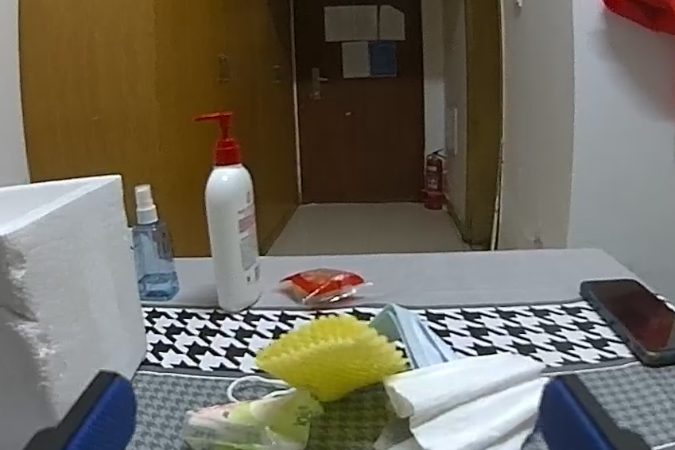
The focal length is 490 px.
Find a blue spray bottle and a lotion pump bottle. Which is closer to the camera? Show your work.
Blue spray bottle: at (152, 252), depth ≈ 52.1 cm
Lotion pump bottle: at (230, 236), depth ≈ 47.1 cm
Compare the depths: 47.1 < 52.1
Closer: lotion pump bottle
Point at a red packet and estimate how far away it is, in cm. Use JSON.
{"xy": [323, 285], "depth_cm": 49.2}
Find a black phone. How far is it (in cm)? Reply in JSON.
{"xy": [642, 320], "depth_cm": 39.5}
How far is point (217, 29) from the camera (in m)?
2.00
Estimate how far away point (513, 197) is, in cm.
195.9
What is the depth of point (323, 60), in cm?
380.9
